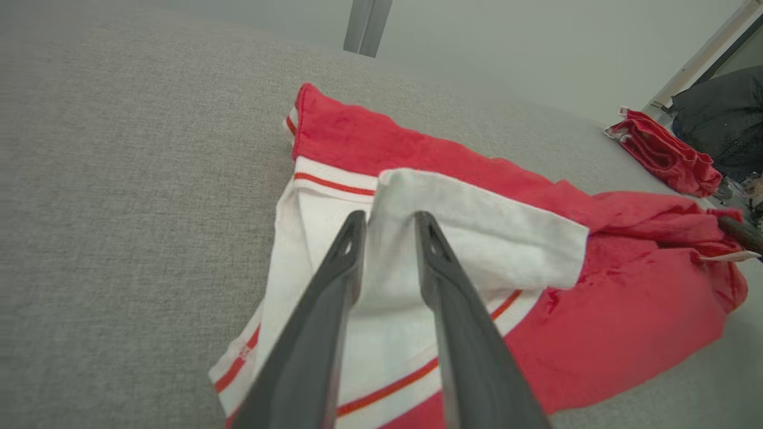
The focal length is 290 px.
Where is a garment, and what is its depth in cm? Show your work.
Position in the image: (669, 158)
Edge pixels: (652, 173), (675, 137)
Apparent size = √((675 - 652)² + (173 - 137)²) = 43 px
Actual size ≈ 5.8 cm
Distance = focal length × actual size / apparent size = 290 × 5.8 / 43 = 39.1 cm
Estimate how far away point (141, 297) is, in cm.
11.6
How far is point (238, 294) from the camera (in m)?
0.129
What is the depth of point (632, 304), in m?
0.179
